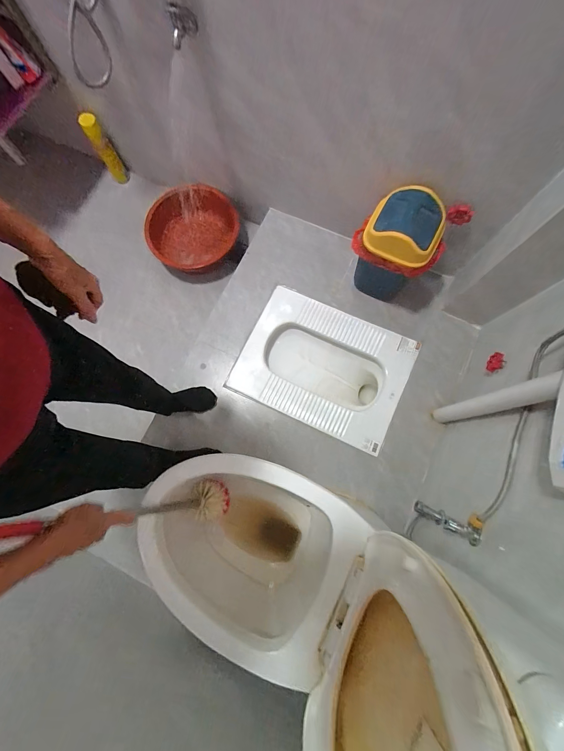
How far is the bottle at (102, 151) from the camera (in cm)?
129.1
